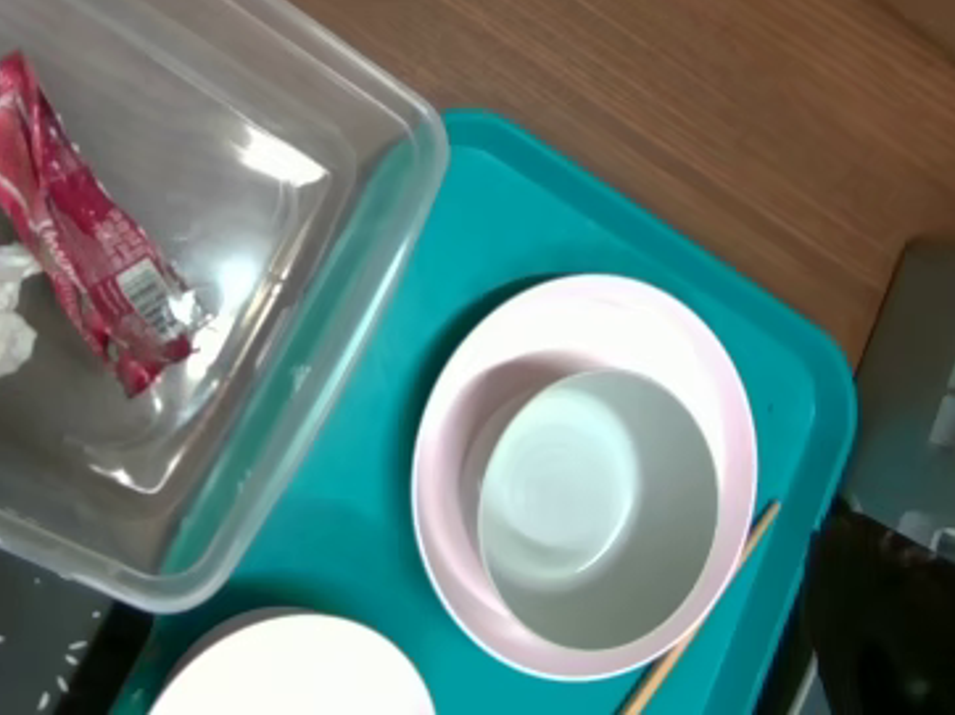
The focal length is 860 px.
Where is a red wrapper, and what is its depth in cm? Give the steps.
Position in the image: (125, 296)
Edge pixels: (35, 252), (110, 198)
Size in pixels = sqrt((110 - 35)**2 + (252 - 198)**2) = 92 px
Real size ~ 3.4 cm
Depth = focal length * real size / size in pixels = 860 * 3.4 / 92 = 31.8 cm
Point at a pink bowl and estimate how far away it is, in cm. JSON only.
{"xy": [589, 323], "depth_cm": 41.7}
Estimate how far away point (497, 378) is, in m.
0.403
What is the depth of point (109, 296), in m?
0.331
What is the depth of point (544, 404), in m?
0.406
